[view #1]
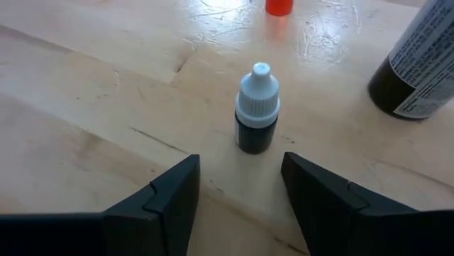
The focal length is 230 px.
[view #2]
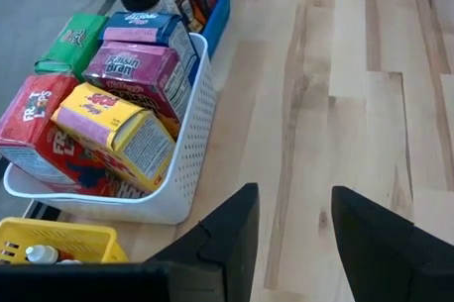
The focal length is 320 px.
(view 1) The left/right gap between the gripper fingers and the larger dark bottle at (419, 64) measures 6.8 cm to the right.
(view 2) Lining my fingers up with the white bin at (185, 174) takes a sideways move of 8.5 cm to the left.
